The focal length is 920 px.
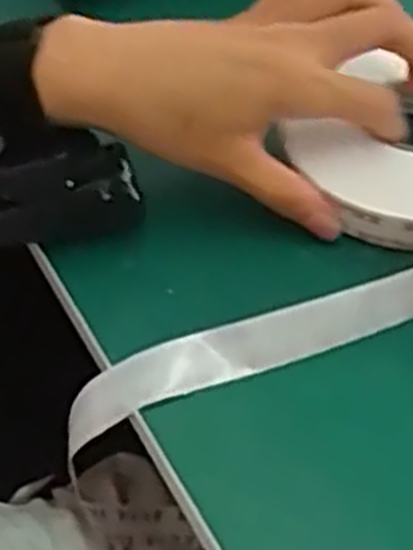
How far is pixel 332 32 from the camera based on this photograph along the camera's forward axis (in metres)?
0.350

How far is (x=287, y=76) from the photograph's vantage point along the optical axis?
0.341 meters

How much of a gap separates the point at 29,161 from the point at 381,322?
5.67 inches

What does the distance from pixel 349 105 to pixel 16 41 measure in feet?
0.426

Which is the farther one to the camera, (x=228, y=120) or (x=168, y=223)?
(x=168, y=223)

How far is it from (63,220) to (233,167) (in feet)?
0.231

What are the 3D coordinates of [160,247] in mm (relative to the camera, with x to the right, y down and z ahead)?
(-19, -12, 377)

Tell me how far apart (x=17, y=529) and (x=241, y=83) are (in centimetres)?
25.3

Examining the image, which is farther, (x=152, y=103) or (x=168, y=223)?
(x=168, y=223)

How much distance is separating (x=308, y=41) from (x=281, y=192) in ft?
0.193

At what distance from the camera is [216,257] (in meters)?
0.373

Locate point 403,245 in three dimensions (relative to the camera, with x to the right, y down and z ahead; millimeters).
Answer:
(76, -12, 366)

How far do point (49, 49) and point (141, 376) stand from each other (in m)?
0.133

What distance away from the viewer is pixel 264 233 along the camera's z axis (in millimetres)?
381

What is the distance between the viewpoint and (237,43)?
0.342 m

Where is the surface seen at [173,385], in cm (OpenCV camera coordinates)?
(-1.2, 3.9, 33.3)

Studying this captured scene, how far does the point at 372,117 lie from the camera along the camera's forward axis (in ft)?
1.178

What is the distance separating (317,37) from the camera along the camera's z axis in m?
0.351

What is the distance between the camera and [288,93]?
0.339 metres

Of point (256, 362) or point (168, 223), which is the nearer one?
point (256, 362)

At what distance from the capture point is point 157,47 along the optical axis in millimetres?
349
